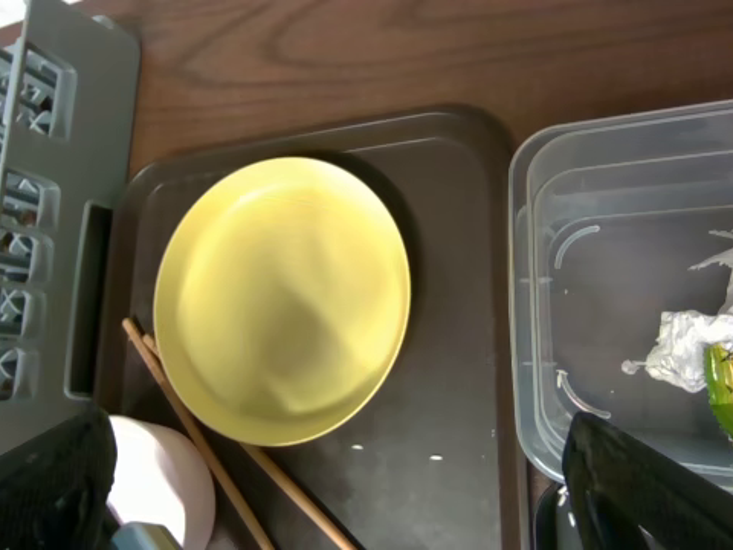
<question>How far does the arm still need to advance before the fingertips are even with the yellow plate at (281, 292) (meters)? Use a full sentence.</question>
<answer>The yellow plate at (281, 292) lies ahead of the gripper tips, along the gripper axis, by 0.228 meters.</answer>
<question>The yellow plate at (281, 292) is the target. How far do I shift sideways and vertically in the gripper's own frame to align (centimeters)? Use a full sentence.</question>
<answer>It's 3.6 centimeters left and 8.1 centimeters down in the gripper's frame.</answer>
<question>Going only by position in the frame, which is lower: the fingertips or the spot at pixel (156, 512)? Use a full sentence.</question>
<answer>The spot at pixel (156, 512) is lower in the frame.</answer>
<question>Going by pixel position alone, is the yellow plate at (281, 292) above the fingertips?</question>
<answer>Yes.</answer>
